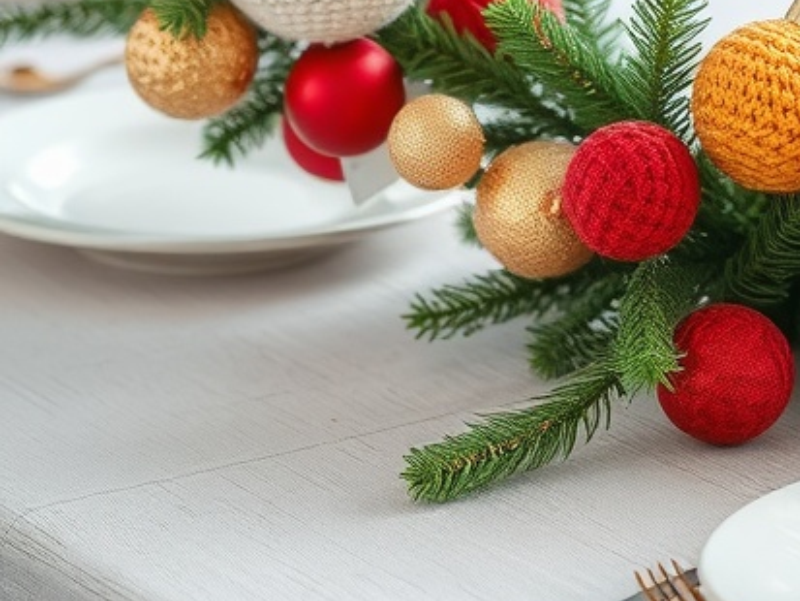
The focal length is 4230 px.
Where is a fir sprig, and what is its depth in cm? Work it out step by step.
Location: (514, 439)
Endpoints: (409, 491), (620, 386)
Apparent span = √((620 − 409)² + (491 − 386)²) = 236 px
Actual span ≈ 7.8 cm
Depth = focal length × actual span / apparent span = 4230 × 7.8 / 236 = 139.8 cm
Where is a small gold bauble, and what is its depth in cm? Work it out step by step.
Location: (529, 212)
Endpoints: (516, 144), (541, 280)
Apparent span = √((541 − 516)² + (280 − 144)²) = 138 px
Actual span ≈ 4.7 cm
Depth = focal length × actual span / apparent span = 4230 × 4.7 / 138 = 144.1 cm
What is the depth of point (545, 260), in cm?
146.0
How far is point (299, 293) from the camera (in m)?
1.59
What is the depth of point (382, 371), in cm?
151.0
